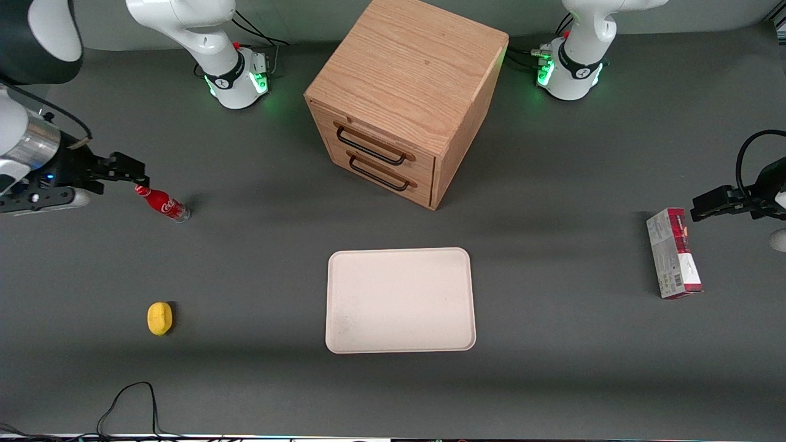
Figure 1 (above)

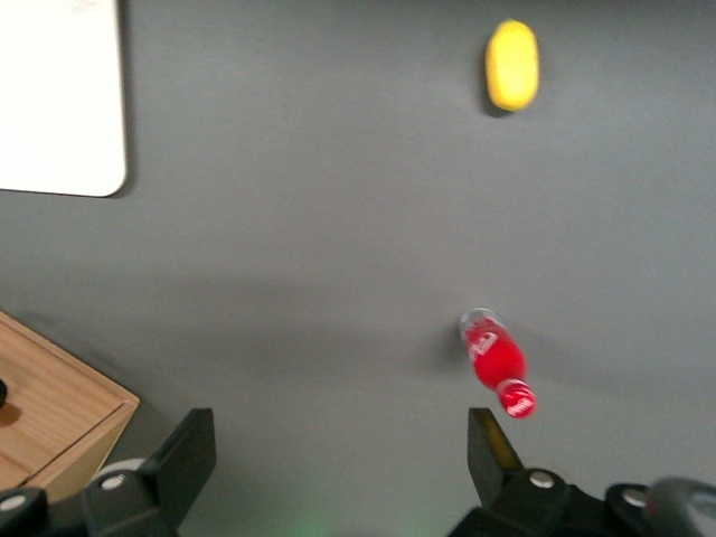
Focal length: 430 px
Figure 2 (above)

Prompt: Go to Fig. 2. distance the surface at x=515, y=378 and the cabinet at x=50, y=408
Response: Around 509 mm

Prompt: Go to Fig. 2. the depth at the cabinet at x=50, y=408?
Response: Around 489 mm

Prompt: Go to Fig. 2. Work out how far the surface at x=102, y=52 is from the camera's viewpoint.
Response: Around 487 mm

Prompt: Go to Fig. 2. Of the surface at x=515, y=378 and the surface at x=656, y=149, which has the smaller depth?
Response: The surface at x=515, y=378

